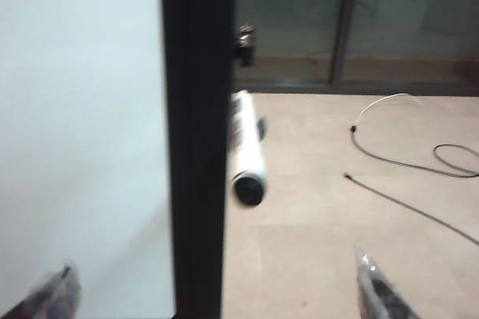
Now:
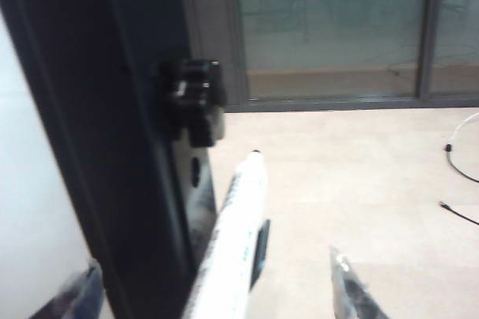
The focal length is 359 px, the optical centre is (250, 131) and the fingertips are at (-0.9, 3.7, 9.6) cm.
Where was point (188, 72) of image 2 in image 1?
[242, 31]
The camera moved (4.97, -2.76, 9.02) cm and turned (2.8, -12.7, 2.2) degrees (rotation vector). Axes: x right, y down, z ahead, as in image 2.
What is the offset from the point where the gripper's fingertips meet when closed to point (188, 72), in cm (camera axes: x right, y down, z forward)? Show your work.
Same point in image 1: (242, 31)
Lens distortion: small
With the camera's turn undone = (242, 31) rotated by (-2.8, 12.7, -2.2) degrees = (319, 47)
Shift in x = 319 - 188 = 131 px
Pixels from centre = 319 - 250 = 69 px
Depth = (focal length * move right - pixels from centre * move ahead) / shift = (359 * 4.97 - 69 * 9.02) / 131 = (1784.23 - 622.38) / 131 = 1161.85 / 131 = 8.9 cm
Right of the camera = (x - centre x) * depth / focal length = (188 - 250) * 8.9 / 359 = -1.5 cm
Down from the camera = (y - centre y) * depth / focal length = (72 - 131) * 8.9 / 359 = -1.5 cm
Offset = (right, down, depth) - fingertips = (-1.5, -1.5, 8.9) - (-0.9, 3.7, 9.6) = (-0.6, -5.2, -0.7) cm
Would closing now pinch that exact spot? no
